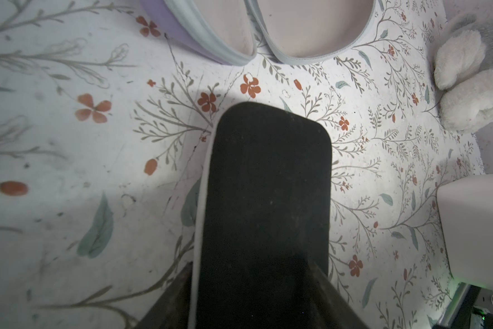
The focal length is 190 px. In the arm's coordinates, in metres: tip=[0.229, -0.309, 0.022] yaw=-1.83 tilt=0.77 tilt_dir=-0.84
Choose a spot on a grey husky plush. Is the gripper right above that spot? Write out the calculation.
Grey husky plush: pixel (471, 63)
Going straight down, the gripper lands at: (254, 271)
Error right in the picture ~ 0.364 m
Error up in the picture ~ 0.219 m
Picture right, in the arm's axes = (cos(yaw), sin(yaw)) = (cos(-1.83), sin(-1.83)) = (-0.256, -0.967)
Picture up, in the arm's axes = (-sin(yaw), cos(yaw)) = (0.967, -0.256)
Move = error right * picture right + error up * picture up = 0.364 * (-0.256, -0.967) + 0.219 * (0.967, -0.256) = (0.119, -0.408) m
Goal = tip + move = (0.229, -0.309) + (0.119, -0.408) = (0.348, -0.717) m
Distance to move = sqrt(0.119**2 + (-0.408)**2) = 0.425 m
Lined up (within 0.02 m)? 0.425 >= 0.02, so no
